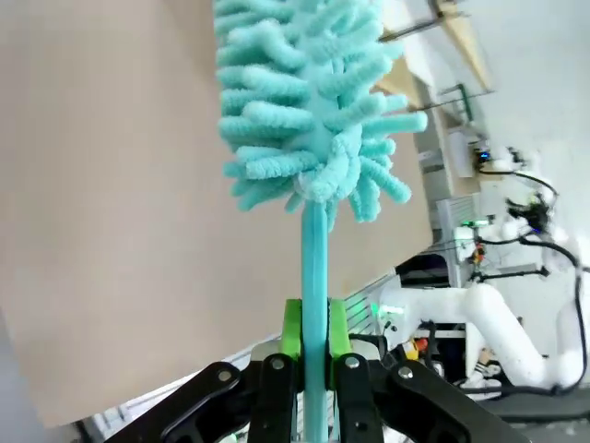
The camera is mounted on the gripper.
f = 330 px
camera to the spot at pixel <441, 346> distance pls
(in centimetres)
228.8
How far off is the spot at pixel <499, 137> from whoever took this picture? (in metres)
3.179
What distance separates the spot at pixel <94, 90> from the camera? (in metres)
0.333
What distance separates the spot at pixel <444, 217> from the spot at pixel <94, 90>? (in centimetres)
210.5
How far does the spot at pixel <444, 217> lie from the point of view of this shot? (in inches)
81.1
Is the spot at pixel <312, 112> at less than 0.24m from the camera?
yes
